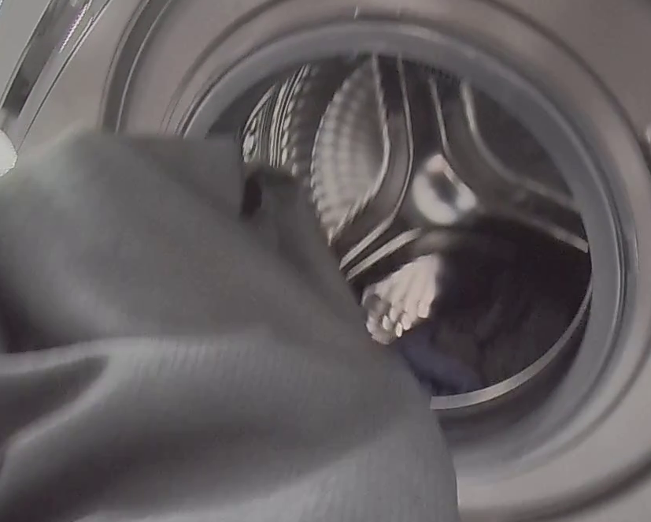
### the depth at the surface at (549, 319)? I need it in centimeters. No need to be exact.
about 35cm

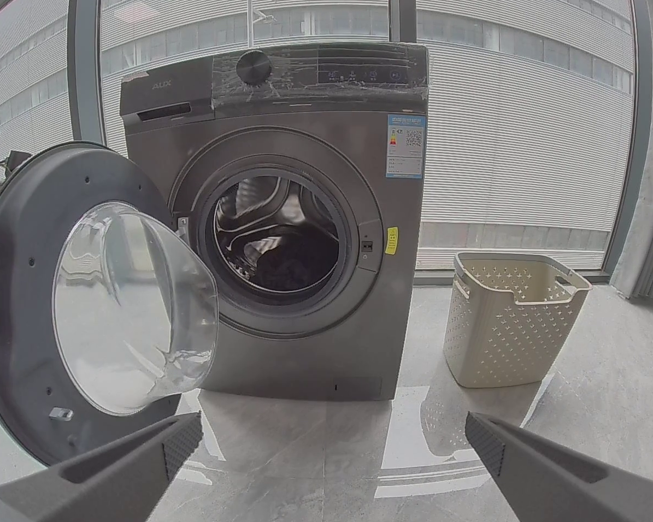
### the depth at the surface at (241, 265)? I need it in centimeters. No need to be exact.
about 63cm

